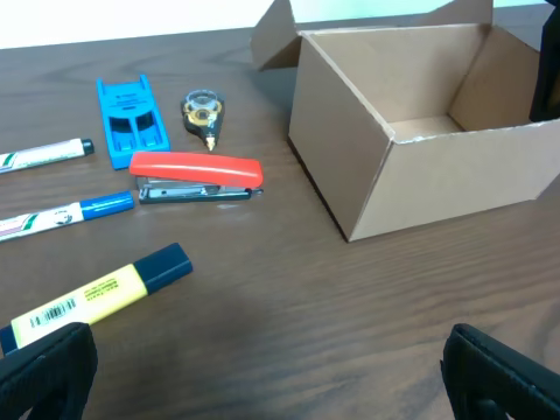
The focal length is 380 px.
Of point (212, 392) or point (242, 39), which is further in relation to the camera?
point (242, 39)

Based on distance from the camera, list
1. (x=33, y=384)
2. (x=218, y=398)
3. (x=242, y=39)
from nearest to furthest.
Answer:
(x=33, y=384) → (x=218, y=398) → (x=242, y=39)

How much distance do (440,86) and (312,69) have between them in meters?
0.167

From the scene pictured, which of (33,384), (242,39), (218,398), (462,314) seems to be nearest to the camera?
(33,384)

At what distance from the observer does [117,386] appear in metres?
0.208

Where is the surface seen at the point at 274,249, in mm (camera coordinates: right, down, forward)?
(-4, 29, 286)

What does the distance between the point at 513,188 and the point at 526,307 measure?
0.101 metres

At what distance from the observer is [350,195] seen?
27.8 centimetres

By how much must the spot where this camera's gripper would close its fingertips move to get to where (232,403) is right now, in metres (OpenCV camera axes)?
(-0.022, 0.073, 0.112)

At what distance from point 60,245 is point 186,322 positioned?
0.382 feet

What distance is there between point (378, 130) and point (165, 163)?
15.9 centimetres

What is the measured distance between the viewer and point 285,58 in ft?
1.151

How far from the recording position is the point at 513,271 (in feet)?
0.948

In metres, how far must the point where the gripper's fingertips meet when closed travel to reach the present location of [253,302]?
0.160

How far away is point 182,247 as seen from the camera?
0.280m

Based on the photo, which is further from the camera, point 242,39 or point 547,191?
point 242,39

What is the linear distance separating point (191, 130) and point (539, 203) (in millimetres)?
332

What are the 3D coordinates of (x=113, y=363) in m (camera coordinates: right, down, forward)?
(-0.097, 0.090, 0.217)

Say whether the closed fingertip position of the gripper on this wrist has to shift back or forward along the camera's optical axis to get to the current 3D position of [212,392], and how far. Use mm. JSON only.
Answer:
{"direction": "forward", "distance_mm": 115}

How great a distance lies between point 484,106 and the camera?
1.236 ft

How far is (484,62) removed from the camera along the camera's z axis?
367mm

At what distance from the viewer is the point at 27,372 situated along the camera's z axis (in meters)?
0.069

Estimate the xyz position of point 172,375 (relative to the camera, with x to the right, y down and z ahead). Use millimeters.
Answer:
(-62, 95, 215)

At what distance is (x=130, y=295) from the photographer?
235 mm

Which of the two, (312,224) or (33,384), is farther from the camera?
(312,224)

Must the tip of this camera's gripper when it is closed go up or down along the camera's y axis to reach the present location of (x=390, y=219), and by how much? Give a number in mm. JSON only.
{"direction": "up", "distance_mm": 26}
